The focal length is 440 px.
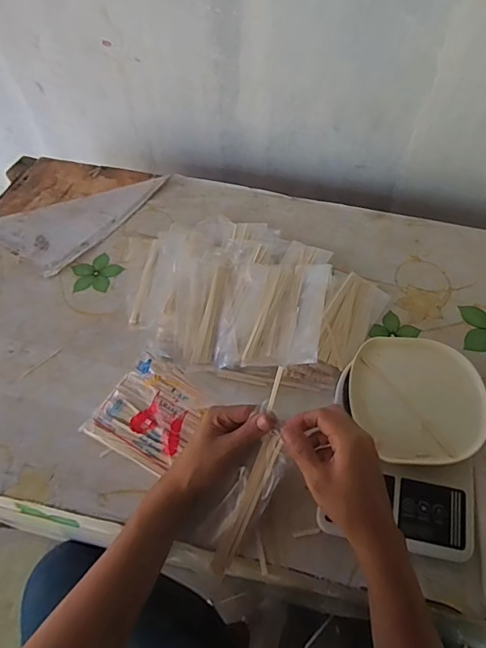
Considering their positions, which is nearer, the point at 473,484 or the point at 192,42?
the point at 473,484

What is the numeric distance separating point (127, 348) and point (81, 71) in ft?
2.18

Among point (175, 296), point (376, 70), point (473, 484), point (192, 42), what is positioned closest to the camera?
point (473, 484)

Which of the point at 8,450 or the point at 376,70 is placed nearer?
the point at 8,450

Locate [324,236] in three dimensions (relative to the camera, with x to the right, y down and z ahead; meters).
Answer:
(0.136, -0.144, 0.681)

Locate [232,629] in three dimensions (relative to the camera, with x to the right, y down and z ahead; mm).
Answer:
(-8, 557, 874)

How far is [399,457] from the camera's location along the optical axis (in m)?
0.47

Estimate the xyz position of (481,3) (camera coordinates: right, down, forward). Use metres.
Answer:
(0.357, -0.480, 0.570)

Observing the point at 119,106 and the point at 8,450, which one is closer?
the point at 8,450

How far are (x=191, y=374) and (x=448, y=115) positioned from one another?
645 millimetres

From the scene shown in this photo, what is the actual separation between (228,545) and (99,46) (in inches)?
35.43

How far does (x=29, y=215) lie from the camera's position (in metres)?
0.78

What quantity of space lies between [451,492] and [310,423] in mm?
175

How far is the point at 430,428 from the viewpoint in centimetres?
47.4

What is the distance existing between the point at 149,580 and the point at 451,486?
315 mm

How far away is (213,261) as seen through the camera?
0.66m

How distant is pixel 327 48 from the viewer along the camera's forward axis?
704 millimetres

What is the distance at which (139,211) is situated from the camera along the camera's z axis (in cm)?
76.9

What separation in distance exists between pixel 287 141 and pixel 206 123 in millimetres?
179

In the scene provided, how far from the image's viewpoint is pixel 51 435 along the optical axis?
1.863 feet

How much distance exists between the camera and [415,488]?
464mm

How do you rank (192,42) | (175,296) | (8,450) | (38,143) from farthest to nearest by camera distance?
(38,143) > (192,42) > (175,296) > (8,450)

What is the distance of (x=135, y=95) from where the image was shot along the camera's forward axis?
0.93 metres
